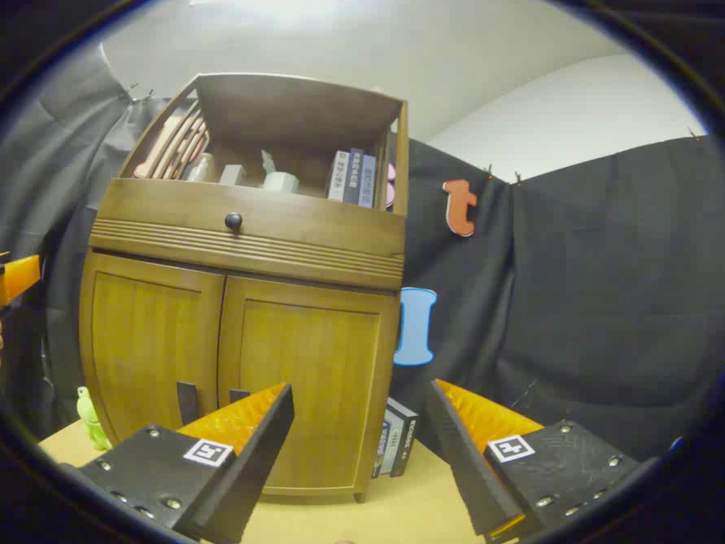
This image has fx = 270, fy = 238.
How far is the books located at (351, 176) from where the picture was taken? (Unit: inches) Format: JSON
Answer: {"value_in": 26.8}
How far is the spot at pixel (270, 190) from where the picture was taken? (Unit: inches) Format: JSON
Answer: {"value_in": 15.7}
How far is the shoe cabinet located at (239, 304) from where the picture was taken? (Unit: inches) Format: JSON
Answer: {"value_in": 14.0}
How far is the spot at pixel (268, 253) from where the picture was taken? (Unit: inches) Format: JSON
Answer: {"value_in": 14.9}
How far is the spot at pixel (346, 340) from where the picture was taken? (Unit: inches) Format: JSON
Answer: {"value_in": 15.8}
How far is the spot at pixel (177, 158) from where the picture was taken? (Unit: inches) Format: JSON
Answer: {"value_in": 21.9}
